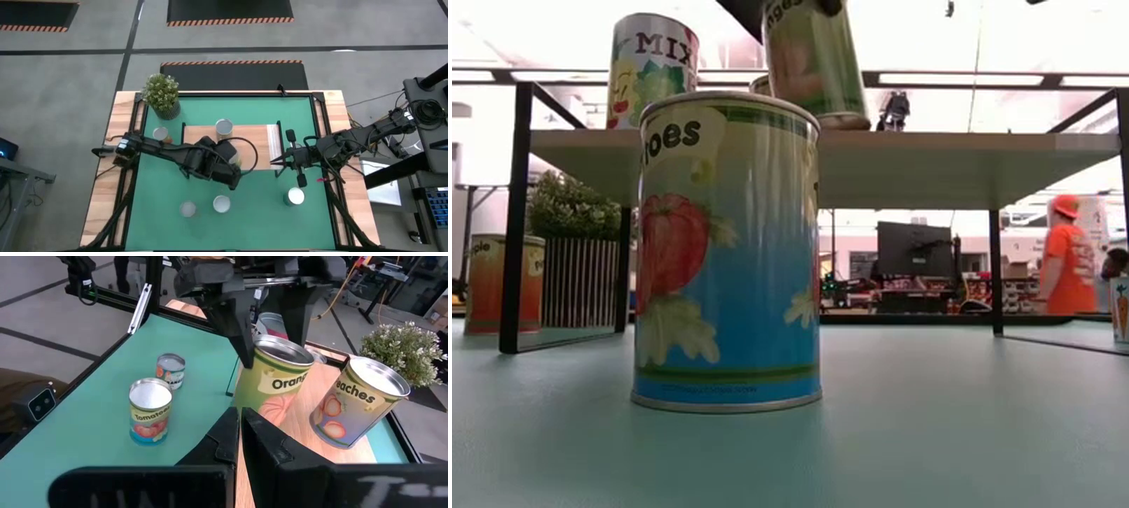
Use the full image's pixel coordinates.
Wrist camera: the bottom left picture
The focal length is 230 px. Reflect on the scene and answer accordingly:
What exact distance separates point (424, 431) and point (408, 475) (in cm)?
255.3

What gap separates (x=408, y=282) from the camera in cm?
391.7

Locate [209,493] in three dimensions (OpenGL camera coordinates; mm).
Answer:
(-2, -17, -35)

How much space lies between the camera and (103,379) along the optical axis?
1.562 ft

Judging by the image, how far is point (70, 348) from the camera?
1790 millimetres

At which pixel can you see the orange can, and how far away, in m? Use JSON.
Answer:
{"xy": [269, 382], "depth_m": 0.223}

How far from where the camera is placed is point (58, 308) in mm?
2177

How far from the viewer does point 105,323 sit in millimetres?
2176

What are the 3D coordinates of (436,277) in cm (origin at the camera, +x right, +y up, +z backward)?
(362.0, 173.6, -382.6)

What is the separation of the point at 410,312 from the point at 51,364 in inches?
219.91

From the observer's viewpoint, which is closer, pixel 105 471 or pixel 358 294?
pixel 105 471

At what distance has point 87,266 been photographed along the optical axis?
2.197ft

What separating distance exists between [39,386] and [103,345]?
1740 millimetres

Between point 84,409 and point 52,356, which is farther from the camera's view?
point 52,356

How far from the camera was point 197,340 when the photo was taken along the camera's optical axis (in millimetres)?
672

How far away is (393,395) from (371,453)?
0.104 metres

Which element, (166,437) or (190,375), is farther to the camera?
(190,375)

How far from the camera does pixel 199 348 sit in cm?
64.7
